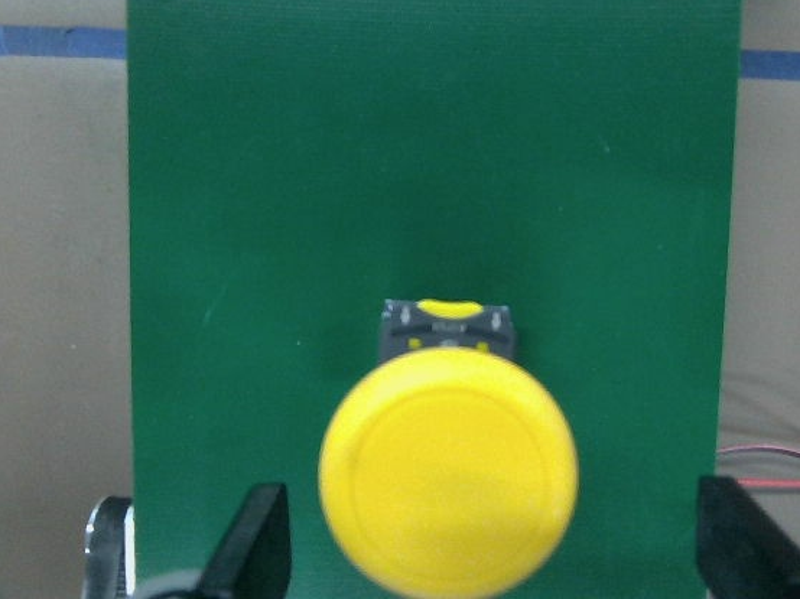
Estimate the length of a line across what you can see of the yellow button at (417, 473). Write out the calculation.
Physical size ≈ 5.1 cm
Opposite edges: (319, 473), (578, 473)
Size in the image = 578 − 319 = 259 px
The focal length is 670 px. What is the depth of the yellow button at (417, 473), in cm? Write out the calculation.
Distance from the camera = focal length × physical size ÷ size in the image = 670 × 5.1 ÷ 259 = 13.2 cm
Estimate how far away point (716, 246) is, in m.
0.167
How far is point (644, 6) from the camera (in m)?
0.163
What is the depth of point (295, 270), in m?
0.166
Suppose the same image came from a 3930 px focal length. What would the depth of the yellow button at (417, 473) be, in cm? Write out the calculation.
Distance from the camera = focal length × physical size ÷ size in the image = 3930 × 5.1 ÷ 259 = 77.4 cm
